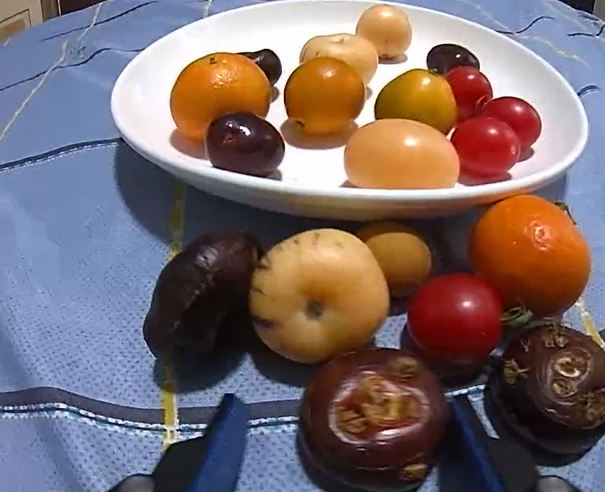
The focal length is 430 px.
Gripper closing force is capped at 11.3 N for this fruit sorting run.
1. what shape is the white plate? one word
Oval
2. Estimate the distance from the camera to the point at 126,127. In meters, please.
0.168 m
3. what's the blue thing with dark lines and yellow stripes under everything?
It's a tablecloth.
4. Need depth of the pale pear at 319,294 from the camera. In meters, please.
0.114 m
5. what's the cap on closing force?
11.3 N
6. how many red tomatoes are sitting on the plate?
Three red tomatoes
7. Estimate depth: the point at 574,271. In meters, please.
0.118 m
